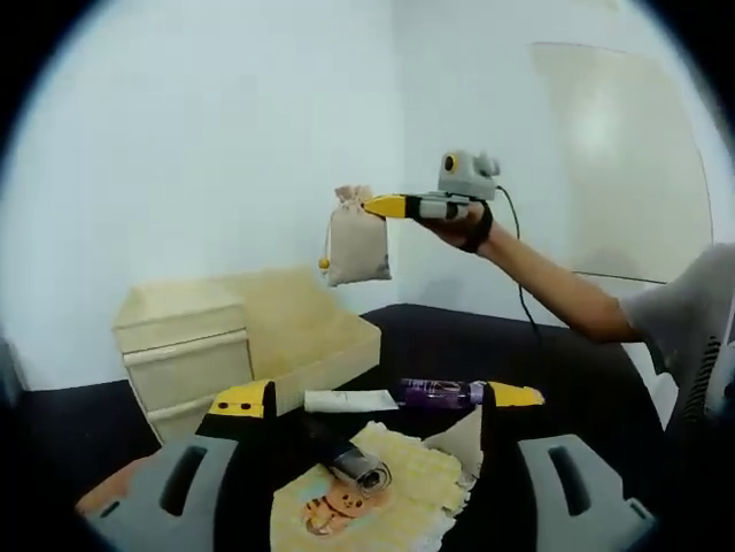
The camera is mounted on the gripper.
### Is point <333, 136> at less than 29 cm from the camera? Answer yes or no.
No

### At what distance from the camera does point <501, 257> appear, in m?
0.339 m from the camera.

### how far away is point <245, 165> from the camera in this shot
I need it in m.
Approximately 0.382 m.

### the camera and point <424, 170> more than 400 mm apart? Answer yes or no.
Yes

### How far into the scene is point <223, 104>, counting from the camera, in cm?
It's about 31.1 cm away.

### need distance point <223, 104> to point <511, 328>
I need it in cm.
Around 80.8 cm, point to point.

